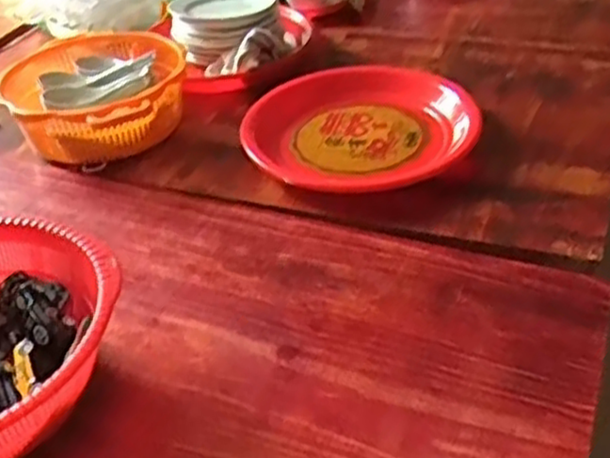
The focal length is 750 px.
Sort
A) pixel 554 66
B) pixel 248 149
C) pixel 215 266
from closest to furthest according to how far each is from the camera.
1. pixel 215 266
2. pixel 248 149
3. pixel 554 66

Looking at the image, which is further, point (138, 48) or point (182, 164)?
point (138, 48)

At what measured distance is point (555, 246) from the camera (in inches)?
26.24

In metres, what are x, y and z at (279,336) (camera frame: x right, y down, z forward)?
(-0.021, 0.089, 0.620)

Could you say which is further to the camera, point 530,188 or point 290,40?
point 290,40

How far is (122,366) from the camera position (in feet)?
2.00

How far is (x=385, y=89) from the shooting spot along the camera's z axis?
889 millimetres

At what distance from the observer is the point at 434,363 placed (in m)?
0.58

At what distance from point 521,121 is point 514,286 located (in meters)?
0.27

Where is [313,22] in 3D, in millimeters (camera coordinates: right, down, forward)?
(12, -299, 1086)

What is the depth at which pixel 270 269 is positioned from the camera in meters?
0.68

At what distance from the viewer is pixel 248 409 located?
566 millimetres

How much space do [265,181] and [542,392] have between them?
0.36m

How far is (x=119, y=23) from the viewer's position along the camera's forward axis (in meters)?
1.15

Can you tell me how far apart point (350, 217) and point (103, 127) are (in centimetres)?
27.8

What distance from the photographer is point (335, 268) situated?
67.9 centimetres

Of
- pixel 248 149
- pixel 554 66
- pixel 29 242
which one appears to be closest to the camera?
pixel 29 242

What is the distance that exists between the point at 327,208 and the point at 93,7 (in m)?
0.56

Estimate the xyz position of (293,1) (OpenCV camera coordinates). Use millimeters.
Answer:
(-18, -346, 1143)

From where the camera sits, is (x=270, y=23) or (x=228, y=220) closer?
(x=228, y=220)

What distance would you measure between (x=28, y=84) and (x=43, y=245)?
380mm

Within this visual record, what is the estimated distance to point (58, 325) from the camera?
0.57m

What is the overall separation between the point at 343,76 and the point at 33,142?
0.37 metres
